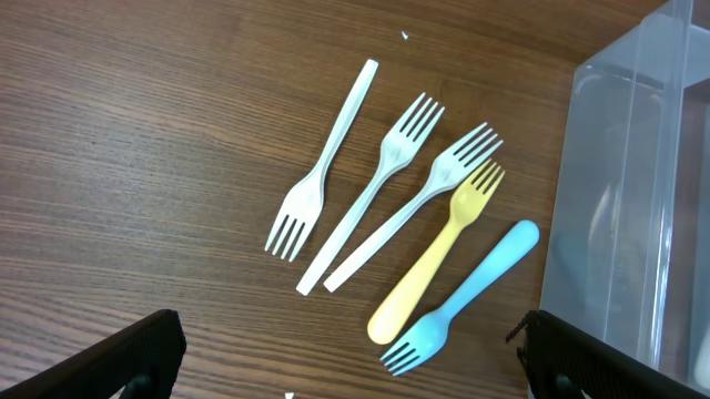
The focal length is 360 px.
Prompt: If the photo were flipped vertically, which side would the blue fork near 472,289 be on, right or left?
Response: Right

Prompt: Which direction, right or left, would the blue fork near 472,289 travel in this view if relocated farther from the gripper on the same side?
Response: Right

Prompt: If I nudge the yellow fork near 443,244 horizontally to increase its separation from the gripper, does it move right or left?
Response: Right

